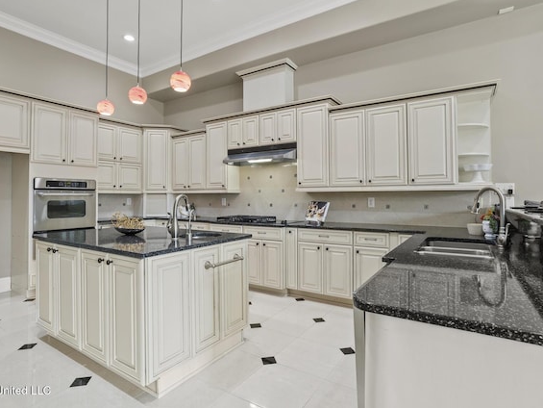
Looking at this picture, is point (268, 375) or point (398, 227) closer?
point (268, 375)

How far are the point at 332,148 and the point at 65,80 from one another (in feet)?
13.4

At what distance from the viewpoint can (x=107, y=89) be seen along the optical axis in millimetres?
5013

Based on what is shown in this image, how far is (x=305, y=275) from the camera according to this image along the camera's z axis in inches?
143

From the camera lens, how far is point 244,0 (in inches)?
141

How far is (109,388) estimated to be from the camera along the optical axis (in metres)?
1.96

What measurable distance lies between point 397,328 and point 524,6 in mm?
3783

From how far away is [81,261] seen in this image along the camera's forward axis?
219 centimetres

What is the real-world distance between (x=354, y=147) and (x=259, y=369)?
2528mm

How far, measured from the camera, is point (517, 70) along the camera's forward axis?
3037 mm

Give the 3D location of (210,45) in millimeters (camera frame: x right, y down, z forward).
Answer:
(-905, -2370, 4536)

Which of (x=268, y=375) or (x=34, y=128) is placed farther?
(x=34, y=128)

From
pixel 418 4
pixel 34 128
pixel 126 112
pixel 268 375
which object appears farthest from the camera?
pixel 126 112

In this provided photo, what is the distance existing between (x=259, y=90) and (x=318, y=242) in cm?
229

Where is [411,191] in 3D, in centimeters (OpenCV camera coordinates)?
(161, -15, 345)

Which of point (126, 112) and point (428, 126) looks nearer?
point (428, 126)

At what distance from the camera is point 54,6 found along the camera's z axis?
369cm

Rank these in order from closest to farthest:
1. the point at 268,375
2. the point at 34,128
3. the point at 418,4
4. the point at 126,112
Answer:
1. the point at 268,375
2. the point at 418,4
3. the point at 34,128
4. the point at 126,112

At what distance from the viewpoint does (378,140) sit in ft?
11.2

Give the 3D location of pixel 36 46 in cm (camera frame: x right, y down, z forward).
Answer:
(-327, -219, 423)

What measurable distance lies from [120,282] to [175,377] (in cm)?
73

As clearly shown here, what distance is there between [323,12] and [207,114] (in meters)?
2.60

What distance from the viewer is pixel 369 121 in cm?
344
